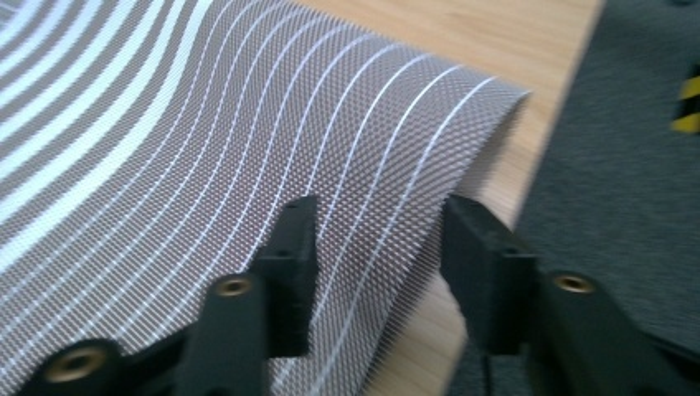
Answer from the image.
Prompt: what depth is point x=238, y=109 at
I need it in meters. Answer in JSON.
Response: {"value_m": 0.173}

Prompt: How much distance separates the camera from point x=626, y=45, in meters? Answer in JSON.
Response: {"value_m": 1.109}

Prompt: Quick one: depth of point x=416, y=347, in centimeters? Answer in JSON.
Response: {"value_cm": 13.6}

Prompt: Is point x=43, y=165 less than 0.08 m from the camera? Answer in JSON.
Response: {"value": false}

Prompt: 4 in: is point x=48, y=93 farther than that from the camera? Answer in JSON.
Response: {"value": true}

